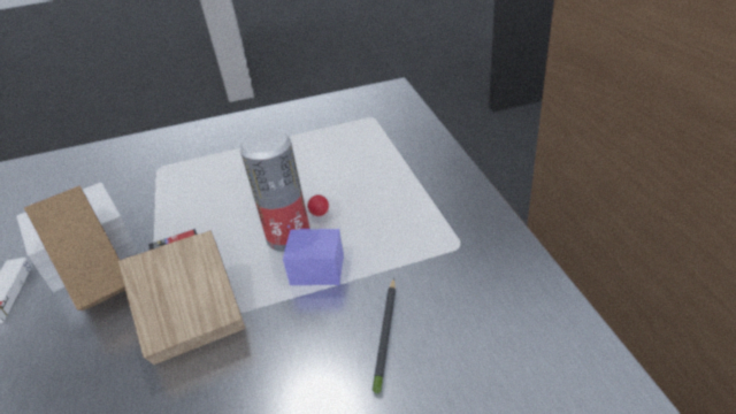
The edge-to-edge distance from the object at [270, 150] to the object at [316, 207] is 1.4 cm.
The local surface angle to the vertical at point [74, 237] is 43 degrees.
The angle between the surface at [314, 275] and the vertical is 0 degrees.
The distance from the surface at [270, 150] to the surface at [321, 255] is 11.7 cm.
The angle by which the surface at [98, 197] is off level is 0 degrees.
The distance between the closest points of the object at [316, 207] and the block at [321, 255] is 6.0 cm.
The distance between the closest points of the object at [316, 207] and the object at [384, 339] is 13.5 cm.
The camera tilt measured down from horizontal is 38 degrees.
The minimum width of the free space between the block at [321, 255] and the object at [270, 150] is 0.5 cm.
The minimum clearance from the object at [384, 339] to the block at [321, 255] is 5.2 cm.
